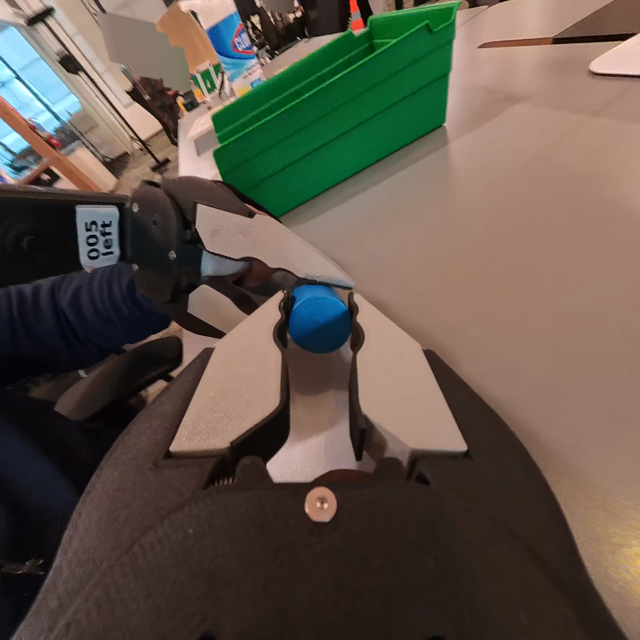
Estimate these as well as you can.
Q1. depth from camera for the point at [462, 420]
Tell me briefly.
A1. The camera sees the point at [462, 420] at a depth of 2.8in.

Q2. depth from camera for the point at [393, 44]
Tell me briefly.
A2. The camera sees the point at [393, 44] at a depth of 10.2in.

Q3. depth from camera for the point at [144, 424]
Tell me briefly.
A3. The camera sees the point at [144, 424] at a depth of 2.7in.

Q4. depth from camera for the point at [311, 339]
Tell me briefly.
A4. The camera sees the point at [311, 339] at a depth of 4.9in.

